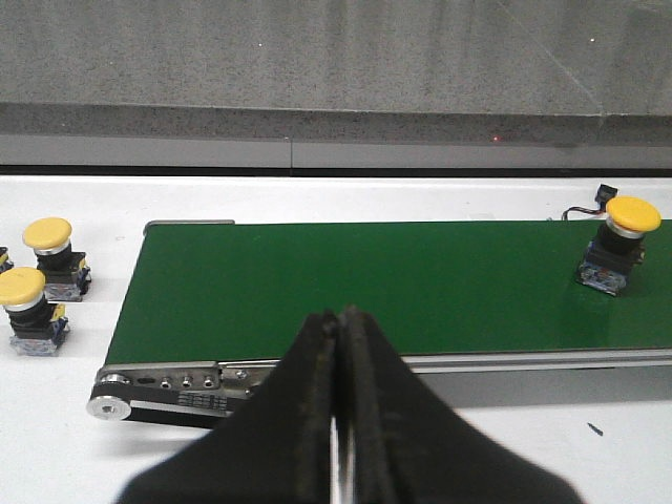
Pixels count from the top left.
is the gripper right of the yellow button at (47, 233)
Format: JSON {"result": true}
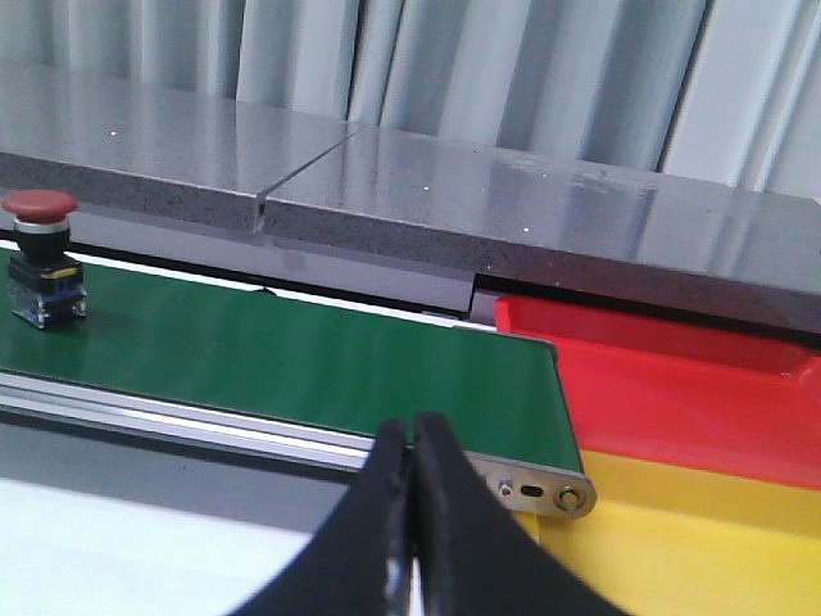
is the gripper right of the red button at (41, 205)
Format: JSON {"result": true}
